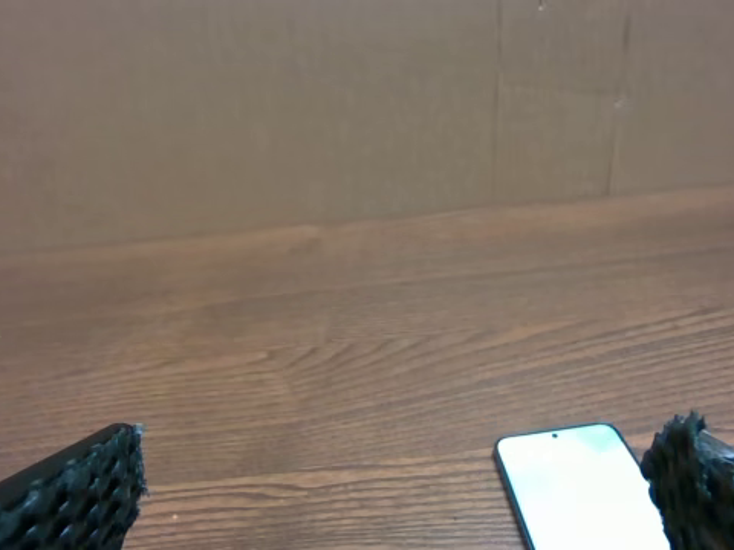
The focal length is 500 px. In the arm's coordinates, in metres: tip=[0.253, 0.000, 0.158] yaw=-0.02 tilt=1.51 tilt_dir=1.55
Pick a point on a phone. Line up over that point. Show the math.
Phone: pixel (575, 483)
Going straight down, the gripper lands: below the picture
Error right in the picture ~ 0.097 m
Error up in the picture ~ 0.113 m
Picture right, in the arm's axes = (cos(yaw), sin(yaw)) = (cos(-0.02), sin(-0.02)) = (1.000, -0.020)
Picture up, in the arm's axes = (-sin(yaw), cos(yaw)) = (0.020, 1.000)
Move = error right * picture right + error up * picture up = 0.097 * (1.000, -0.020) + 0.113 * (0.020, 1.000) = (0.099, 0.111) m
New position = tip + move = (0.253, 0.000) + (0.099, 0.111) = (0.352, 0.111) m
Distance to move = sqrt(0.099**2 + 0.111**2) = 0.149 m
Lined up before moving (within 0.02 m)? 0.149 >= 0.02, so no
